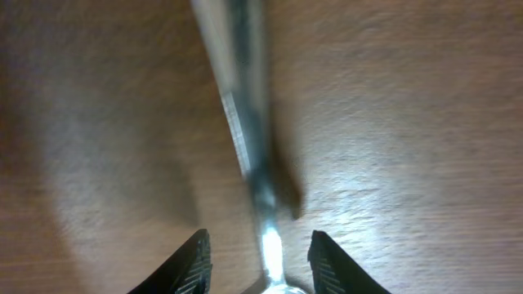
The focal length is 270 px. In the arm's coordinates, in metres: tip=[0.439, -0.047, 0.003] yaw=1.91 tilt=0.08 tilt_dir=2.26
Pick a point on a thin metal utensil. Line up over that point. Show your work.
Thin metal utensil: pixel (230, 17)
Where the gripper would land: (256, 224)
Gap right in the image ≈ -0.008 m
Gap up in the image ≈ 0.074 m
Image right, in the arm's axes = (cos(yaw), sin(yaw)) = (cos(1.91), sin(1.91)) = (-0.333, 0.943)
Image up, in the arm's axes = (-sin(yaw), cos(yaw)) = (-0.943, -0.333)
Move = gap right × image right + gap up × image up = -0.008 × (-0.333, 0.943) + 0.074 × (-0.943, -0.333) = (-0.067, -0.032) m
Target = tip + move = (0.439, -0.047) + (-0.067, -0.032) = (0.372, -0.079) m
Length of the move = √((-0.067)² + (-0.032)²) = 0.074 m
Lined up already (within 0.02 m)? 0.074 ≥ 0.02, so no
